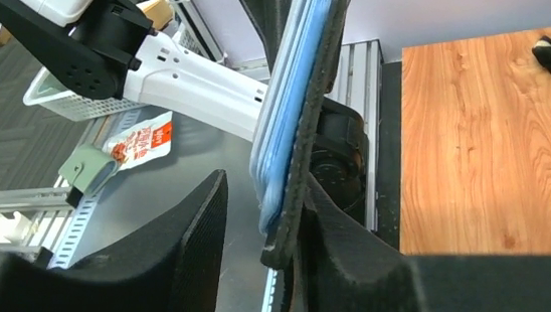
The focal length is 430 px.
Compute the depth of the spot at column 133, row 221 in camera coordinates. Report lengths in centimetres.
I'd say 67.9 cm.
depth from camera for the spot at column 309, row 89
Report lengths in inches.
That's 3.6 in.
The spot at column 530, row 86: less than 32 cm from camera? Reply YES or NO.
NO
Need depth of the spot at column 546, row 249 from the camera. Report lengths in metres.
The spot at column 546, row 249 sits about 0.451 m away.
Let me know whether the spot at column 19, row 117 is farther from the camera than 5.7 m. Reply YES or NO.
NO
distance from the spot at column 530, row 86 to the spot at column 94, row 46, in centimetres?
That's roughly 54.4 cm.
